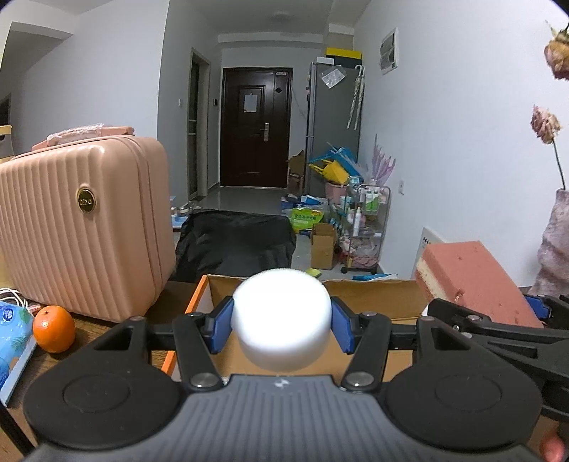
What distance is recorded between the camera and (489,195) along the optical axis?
0.754 metres

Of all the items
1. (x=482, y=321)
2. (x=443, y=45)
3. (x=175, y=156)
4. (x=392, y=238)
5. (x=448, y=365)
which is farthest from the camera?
(x=175, y=156)

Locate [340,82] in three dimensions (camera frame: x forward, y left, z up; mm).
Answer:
(2372, -590, 1601)

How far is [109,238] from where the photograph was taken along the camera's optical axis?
0.236m

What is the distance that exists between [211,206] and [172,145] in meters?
1.105

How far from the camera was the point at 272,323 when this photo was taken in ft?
0.418

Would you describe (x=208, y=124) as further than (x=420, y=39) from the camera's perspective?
Yes

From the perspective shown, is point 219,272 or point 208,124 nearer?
point 219,272

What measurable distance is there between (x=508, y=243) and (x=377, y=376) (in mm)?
934

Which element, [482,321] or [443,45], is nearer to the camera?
[482,321]

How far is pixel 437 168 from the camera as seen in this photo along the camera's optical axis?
44.60 inches

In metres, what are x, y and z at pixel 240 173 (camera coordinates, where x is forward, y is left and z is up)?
(4.545, 0.743, 1.116)

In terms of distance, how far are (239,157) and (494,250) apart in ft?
13.927

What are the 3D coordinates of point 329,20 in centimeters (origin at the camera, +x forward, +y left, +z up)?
(253.3, -59.2, 279.0)

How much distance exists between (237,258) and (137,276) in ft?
2.680

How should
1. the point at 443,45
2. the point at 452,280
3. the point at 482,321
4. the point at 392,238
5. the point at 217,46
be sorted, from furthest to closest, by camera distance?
1. the point at 217,46
2. the point at 392,238
3. the point at 443,45
4. the point at 452,280
5. the point at 482,321

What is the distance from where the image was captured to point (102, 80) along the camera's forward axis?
6.212 ft

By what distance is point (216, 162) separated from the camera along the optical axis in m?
4.360

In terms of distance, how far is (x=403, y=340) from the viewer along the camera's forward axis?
0.093 m

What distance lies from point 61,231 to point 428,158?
1491 millimetres

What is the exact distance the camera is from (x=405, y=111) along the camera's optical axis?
145.3cm

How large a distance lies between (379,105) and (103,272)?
227.9cm

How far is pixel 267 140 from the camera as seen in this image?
4.299 m
